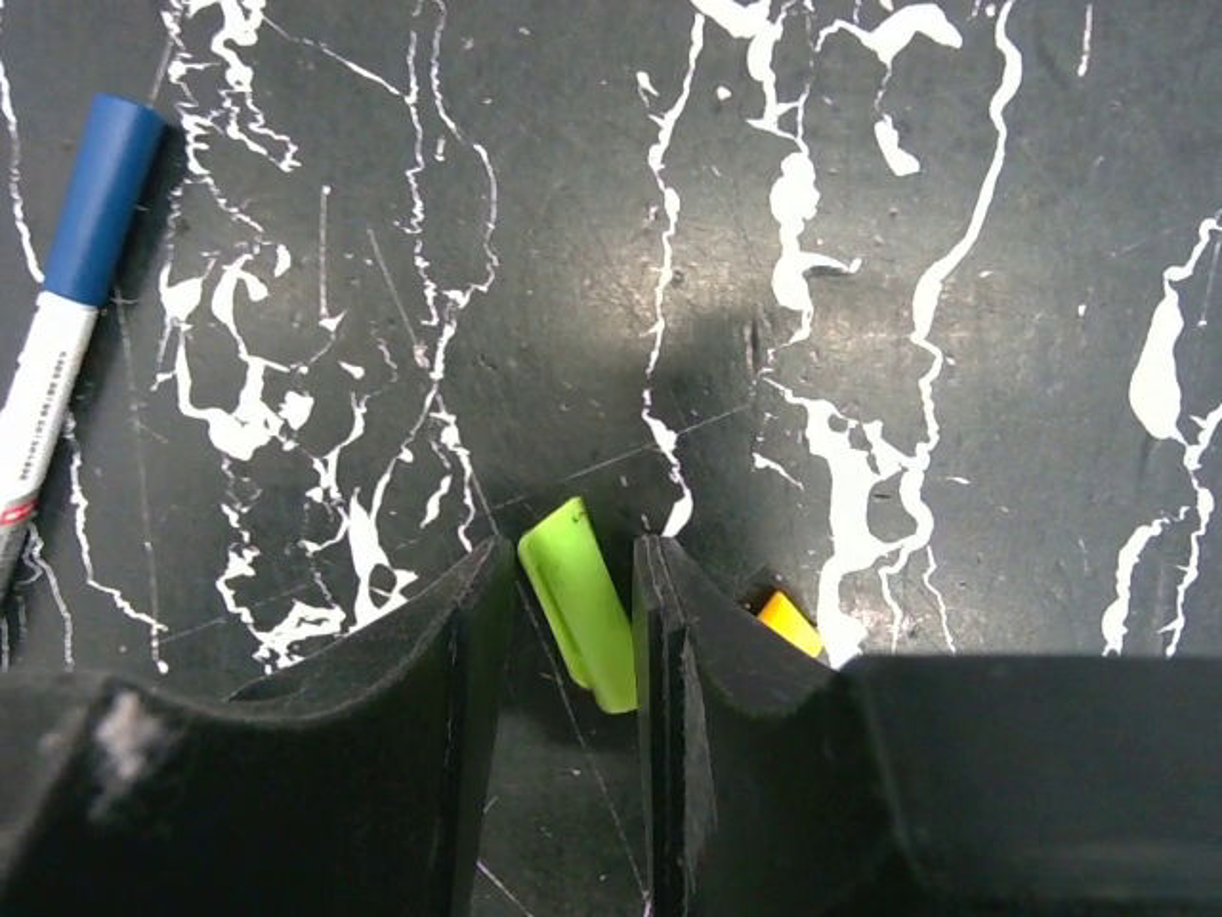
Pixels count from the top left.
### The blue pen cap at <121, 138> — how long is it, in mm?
41 millimetres

